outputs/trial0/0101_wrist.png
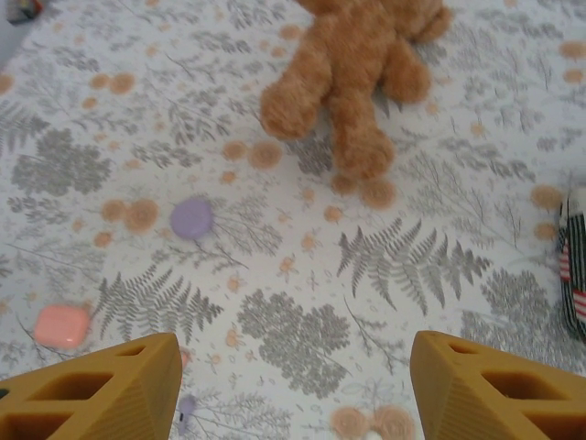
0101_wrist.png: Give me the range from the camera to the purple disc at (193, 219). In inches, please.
Around 16.4 in
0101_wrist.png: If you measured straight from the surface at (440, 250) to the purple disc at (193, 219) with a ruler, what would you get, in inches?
Around 10.8 in
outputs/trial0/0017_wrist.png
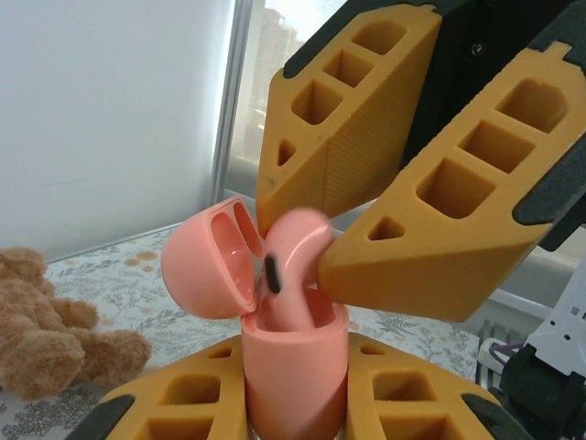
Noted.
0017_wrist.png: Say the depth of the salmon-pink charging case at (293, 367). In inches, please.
Around 2.4 in
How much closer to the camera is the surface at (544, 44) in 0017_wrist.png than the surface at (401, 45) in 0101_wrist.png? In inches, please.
13.8 in
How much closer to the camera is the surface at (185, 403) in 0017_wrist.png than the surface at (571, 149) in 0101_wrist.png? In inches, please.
12.7 in
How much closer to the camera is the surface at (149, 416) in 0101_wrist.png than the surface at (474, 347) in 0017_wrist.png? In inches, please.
22.9 in
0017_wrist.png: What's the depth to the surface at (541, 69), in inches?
Around 2.7 in
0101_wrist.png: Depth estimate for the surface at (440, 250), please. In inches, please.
Around 15.0 in
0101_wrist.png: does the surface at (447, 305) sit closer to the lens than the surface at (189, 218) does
Yes
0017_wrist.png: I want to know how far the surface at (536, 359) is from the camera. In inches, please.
Around 15.7 in
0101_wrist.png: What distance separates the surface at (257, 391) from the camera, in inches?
Around 14.3 in
